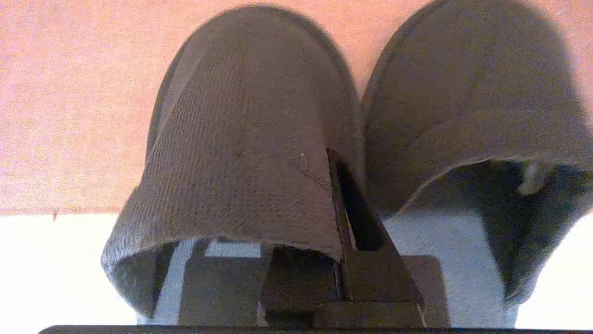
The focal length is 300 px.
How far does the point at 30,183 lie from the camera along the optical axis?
0.536 feet

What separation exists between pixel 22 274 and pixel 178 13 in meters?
0.172

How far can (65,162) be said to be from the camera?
168 millimetres

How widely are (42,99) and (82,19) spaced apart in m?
0.057

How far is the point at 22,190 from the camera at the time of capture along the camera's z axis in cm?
16.2

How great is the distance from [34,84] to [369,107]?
7.87 inches

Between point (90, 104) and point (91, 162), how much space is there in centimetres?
3.6

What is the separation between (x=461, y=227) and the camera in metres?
0.154

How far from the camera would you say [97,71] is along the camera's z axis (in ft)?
0.599

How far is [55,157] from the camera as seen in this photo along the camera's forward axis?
0.168 m

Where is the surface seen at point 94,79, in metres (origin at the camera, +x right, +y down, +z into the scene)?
(-0.124, -0.054, 0.181)

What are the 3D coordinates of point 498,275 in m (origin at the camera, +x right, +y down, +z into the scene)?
(0.100, 0.054, 0.149)

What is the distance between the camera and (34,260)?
0.152 meters

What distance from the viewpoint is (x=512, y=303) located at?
143mm

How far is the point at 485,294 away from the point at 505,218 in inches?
1.60

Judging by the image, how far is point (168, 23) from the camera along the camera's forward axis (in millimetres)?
193

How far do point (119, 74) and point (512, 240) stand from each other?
0.241 metres

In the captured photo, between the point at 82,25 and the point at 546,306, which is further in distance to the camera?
the point at 82,25

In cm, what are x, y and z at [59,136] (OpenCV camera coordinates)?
(-13.8, -1.8, 17.2)
